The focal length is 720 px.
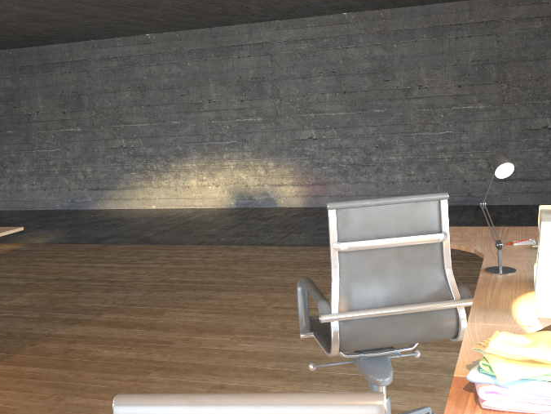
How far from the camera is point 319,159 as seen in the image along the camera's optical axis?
9.86 metres

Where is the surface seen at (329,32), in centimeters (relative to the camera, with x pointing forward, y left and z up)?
(953, -73, 235)

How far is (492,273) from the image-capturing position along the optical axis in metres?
2.52

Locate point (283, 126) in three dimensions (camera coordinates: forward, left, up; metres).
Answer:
(9.96, -0.11, 1.11)

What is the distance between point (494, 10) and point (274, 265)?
479 centimetres

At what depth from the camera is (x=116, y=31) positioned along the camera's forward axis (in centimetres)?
977

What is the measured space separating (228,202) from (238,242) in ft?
8.78

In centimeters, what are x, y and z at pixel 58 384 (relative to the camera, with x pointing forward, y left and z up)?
(381, 112, -90)

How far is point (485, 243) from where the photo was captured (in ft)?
9.91

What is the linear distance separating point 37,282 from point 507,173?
4631 millimetres

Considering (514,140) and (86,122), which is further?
(86,122)

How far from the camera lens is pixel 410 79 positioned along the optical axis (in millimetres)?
9285

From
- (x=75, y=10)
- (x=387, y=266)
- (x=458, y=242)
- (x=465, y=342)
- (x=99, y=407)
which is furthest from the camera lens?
(x=75, y=10)

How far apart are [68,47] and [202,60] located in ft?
7.57

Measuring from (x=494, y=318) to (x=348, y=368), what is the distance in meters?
1.83

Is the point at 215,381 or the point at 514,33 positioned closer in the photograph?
the point at 215,381

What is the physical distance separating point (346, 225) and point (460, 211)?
21.9 feet

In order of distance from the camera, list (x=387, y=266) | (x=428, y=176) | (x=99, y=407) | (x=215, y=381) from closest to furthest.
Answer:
(x=387, y=266)
(x=99, y=407)
(x=215, y=381)
(x=428, y=176)

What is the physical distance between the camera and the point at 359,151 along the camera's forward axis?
9665 mm

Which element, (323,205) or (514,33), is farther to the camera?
(323,205)

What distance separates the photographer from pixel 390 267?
8.49 feet

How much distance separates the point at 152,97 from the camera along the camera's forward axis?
1056 cm

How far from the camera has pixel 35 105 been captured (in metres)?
11.3
